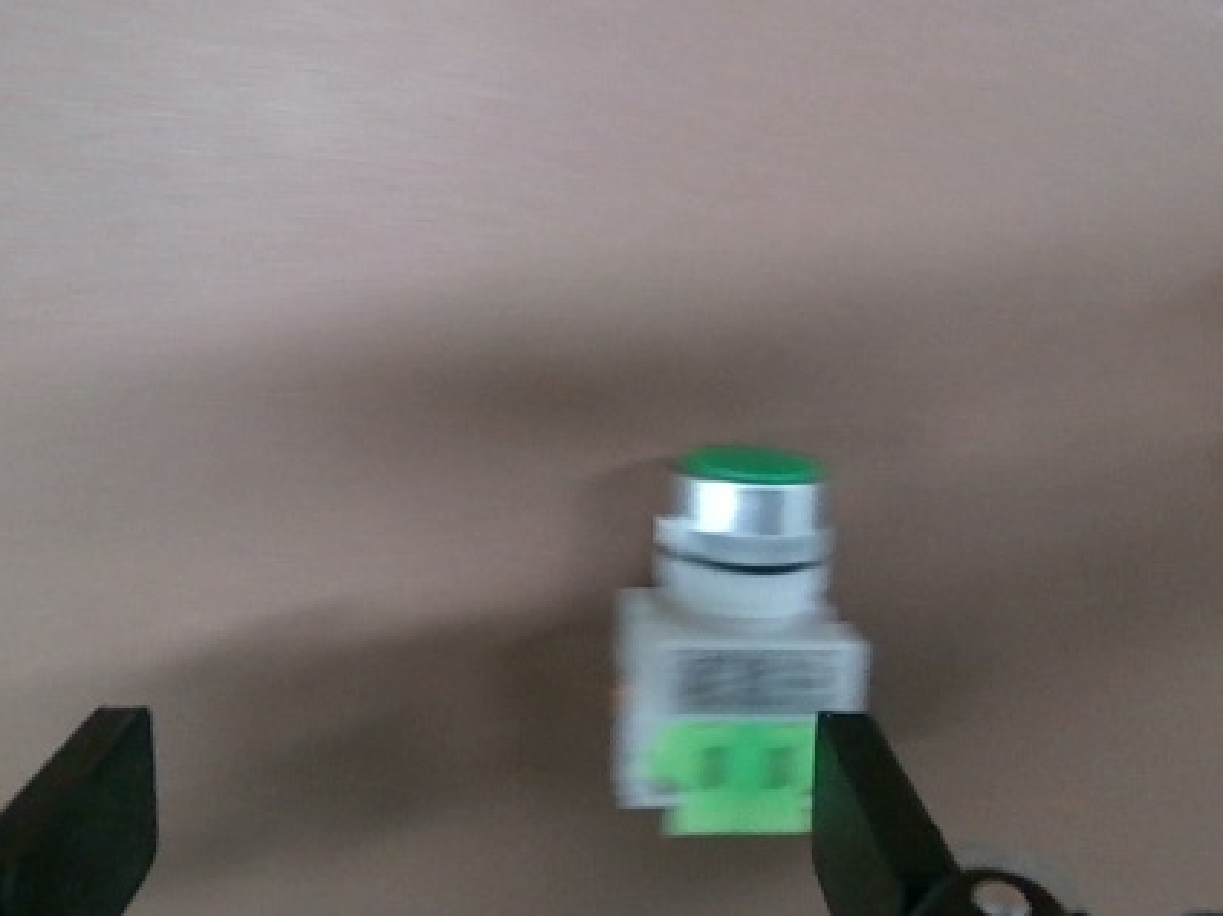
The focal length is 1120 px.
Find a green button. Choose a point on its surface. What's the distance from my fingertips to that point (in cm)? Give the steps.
Where the fingertips would meet: at (487, 736), depth: about 16.4 cm
Green button: at (738, 642), depth: about 19.1 cm
Ahead = object depth - fingertip depth = 19.1 - 16.4 = 2.7 cm
Right of the fingertips: about 4.1 cm
Down from the fingertips: about -0.6 cm
Distance = sqrt(ahead^2 + right^2 + down^2) = sqrt(2.7^2 + 4.1^2 + (-0.6)^2) = 4.9 cm
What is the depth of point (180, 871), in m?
0.211
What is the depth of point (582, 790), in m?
0.219
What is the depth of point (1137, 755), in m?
0.230
